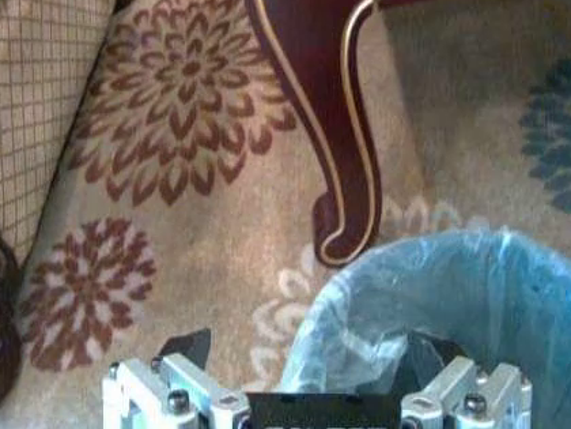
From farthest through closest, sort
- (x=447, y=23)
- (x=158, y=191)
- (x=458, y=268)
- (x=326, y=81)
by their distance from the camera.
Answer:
1. (x=447, y=23)
2. (x=158, y=191)
3. (x=326, y=81)
4. (x=458, y=268)

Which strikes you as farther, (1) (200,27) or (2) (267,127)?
(1) (200,27)

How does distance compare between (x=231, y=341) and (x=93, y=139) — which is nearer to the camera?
(x=231, y=341)

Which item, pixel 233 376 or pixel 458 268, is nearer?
pixel 458 268

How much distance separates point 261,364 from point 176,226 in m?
0.250

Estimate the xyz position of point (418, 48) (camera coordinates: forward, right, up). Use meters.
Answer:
(0.869, 0.266, 0.249)

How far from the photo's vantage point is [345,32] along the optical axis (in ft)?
1.432

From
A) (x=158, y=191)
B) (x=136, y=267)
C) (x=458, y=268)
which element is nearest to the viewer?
(x=458, y=268)

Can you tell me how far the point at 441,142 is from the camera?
715 mm

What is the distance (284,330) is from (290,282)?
5.8 cm

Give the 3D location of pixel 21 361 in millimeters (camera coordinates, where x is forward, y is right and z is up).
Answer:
(630, -375, -156)

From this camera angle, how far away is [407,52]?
869mm

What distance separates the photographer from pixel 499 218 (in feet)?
1.970

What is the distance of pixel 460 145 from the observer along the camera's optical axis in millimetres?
709

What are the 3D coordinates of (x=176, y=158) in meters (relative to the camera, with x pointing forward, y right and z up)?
(0.815, -0.202, 0.078)

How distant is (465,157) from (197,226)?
0.433m

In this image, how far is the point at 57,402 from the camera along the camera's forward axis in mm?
591

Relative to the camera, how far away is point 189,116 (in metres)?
0.882

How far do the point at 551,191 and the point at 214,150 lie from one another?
0.550 metres

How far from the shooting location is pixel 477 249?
0.331 meters

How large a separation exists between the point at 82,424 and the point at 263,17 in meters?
0.442

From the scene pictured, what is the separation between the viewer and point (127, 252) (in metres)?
0.711

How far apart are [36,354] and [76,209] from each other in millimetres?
221
